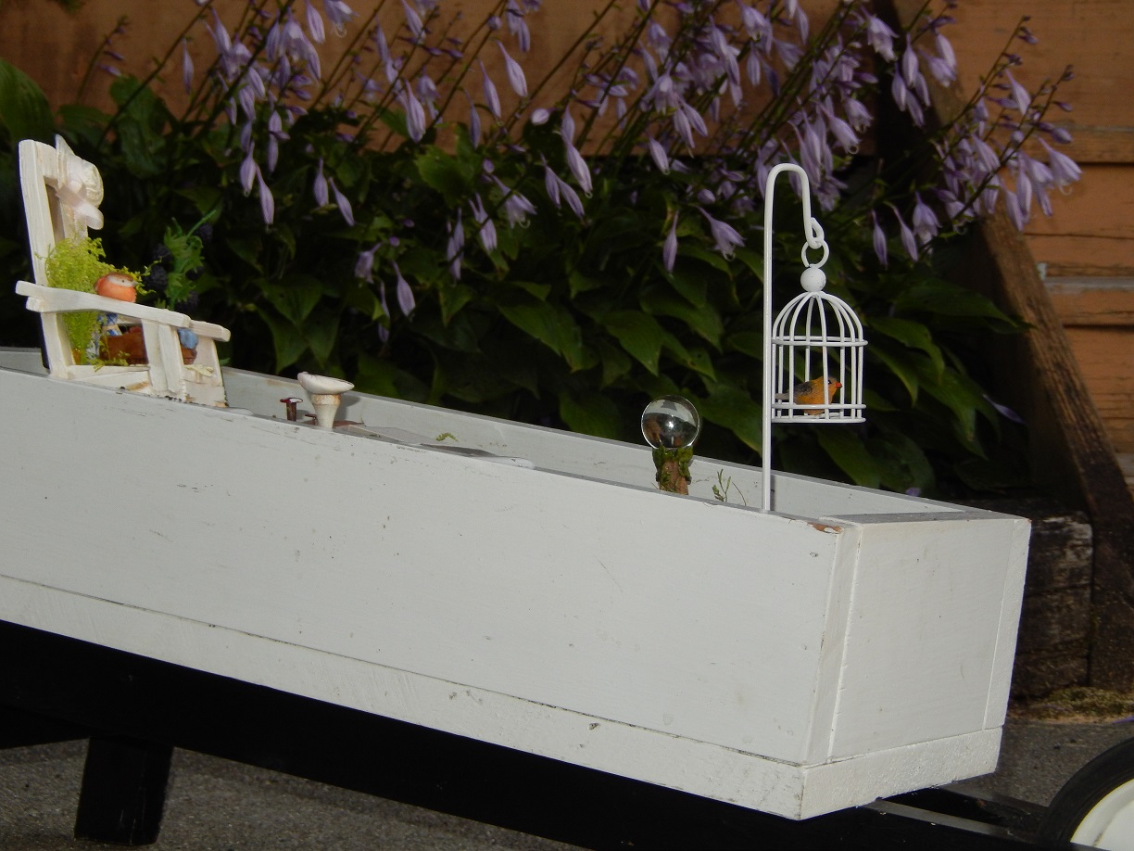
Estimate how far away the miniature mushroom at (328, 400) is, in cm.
120.3
